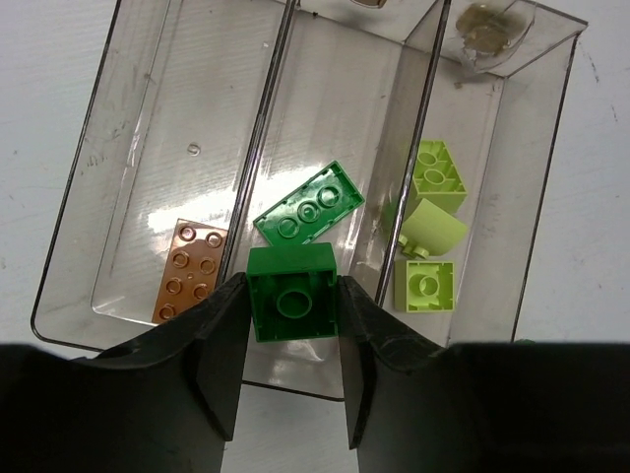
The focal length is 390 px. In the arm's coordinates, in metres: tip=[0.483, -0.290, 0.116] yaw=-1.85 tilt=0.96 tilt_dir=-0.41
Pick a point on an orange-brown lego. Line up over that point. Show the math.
Orange-brown lego: pixel (189, 280)
Going straight down, the gripper lands at: (293, 283)
Gap right in the picture: about -0.049 m
Gap up in the picture: about -0.002 m
Picture right, in the arm's axes = (cos(yaw), sin(yaw)) = (cos(-1.85), sin(-1.85)) = (-0.276, -0.961)
Picture up, in the arm's axes = (-sin(yaw), cos(yaw)) = (0.961, -0.276)
Move = gap right * picture right + gap up * picture up = -0.049 * (-0.276, -0.961) + (-0.002) * (0.961, -0.276) = (0.012, 0.048) m
Goal = tip + move = (0.483, -0.290) + (0.012, 0.048) = (0.495, -0.242) m
Distance to move = sqrt(0.012^2 + 0.048^2) = 0.049 m
Lined up before the move (within 0.02 m)? 0.049 >= 0.02, so no
